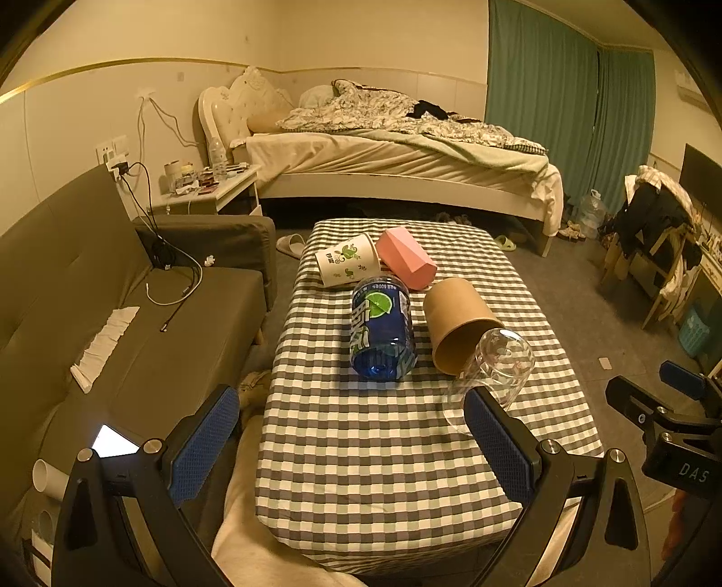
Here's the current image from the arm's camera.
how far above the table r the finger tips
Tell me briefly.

The tips are 138 millimetres up.

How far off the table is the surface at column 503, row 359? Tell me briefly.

Its height is 87 millimetres.

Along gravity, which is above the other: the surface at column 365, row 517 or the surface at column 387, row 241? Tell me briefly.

It's the surface at column 387, row 241.

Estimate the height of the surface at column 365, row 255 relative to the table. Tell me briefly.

Its height is 54 millimetres.

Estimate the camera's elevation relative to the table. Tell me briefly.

It's 252 millimetres up.

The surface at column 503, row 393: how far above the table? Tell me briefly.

Its height is 67 millimetres.

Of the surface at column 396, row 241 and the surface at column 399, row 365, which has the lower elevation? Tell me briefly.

It's the surface at column 399, row 365.

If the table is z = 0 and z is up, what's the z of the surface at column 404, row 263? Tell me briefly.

It's 38 millimetres up.

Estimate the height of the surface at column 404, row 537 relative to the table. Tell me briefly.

Its height is 0 millimetres.

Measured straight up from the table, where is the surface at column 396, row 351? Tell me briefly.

It's 48 millimetres up.

